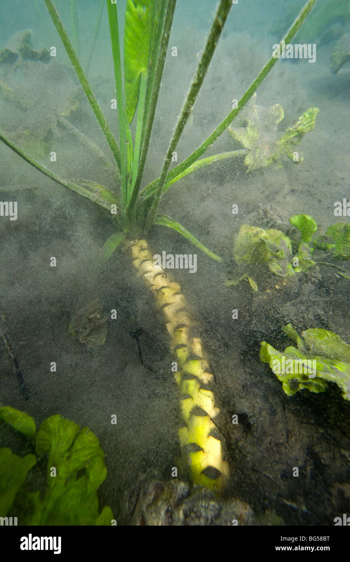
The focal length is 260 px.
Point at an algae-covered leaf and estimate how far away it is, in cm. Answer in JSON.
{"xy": [70, 475], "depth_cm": 38.7}
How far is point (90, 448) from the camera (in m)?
0.409
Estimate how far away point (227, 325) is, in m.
0.579
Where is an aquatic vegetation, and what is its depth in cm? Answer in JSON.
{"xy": [266, 134], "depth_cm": 89.8}
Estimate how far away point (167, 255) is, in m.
0.695
